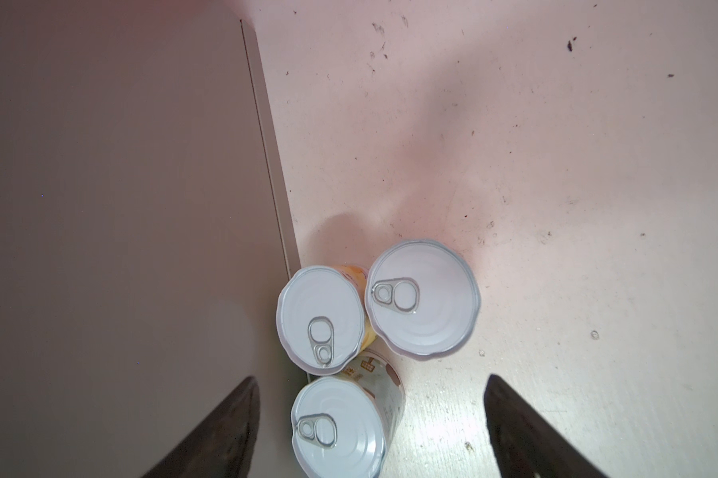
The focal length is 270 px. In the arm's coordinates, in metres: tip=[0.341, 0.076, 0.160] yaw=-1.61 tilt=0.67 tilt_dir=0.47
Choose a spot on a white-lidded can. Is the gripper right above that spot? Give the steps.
White-lidded can: pixel (421, 296)
Going straight down, the gripper lands at: (412, 333)
Error right in the picture ≈ 0.006 m
Error up in the picture ≈ 0.022 m
Picture right, in the arm's axes = (cos(yaw), sin(yaw)) = (cos(-1.61), sin(-1.61)) = (-0.039, -0.999)
Picture up, in the arm's axes = (-sin(yaw), cos(yaw)) = (0.999, -0.039)
Move = error right · picture right + error up · picture up = 0.006 · (-0.039, -0.999) + 0.022 · (0.999, -0.039) = (0.022, -0.007) m
Target = tip + move = (0.341, 0.076) + (0.022, -0.007) = (0.363, 0.069) m
Distance to move = √(0.022² + (-0.007)²) = 0.023 m
Lined up (within 0.02 m)? 0.023 ≥ 0.02, so no
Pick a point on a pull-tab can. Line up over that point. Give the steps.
Pull-tab can: pixel (325, 331)
Going straight down, the gripper lands at: (412, 333)
Error right in the picture ≈ -0.065 m
Error up in the picture ≈ -0.004 m
Picture right, in the arm's axes = (cos(yaw), sin(yaw)) = (cos(-1.61), sin(-1.61)) = (-0.039, -0.999)
Picture up, in the arm's axes = (-sin(yaw), cos(yaw)) = (0.999, -0.039)
Move = error right · picture right + error up · picture up = -0.065 · (-0.039, -0.999) + (-0.004) · (0.999, -0.039) = (-0.001, 0.065) m
Target = tip + move = (0.341, 0.076) + (-0.001, 0.065) = (0.340, 0.141) m
Distance to move = √((-0.001)² + 0.065²) = 0.065 m
Lined up before moving (within 0.02 m)? 0.065 ≥ 0.02, so no
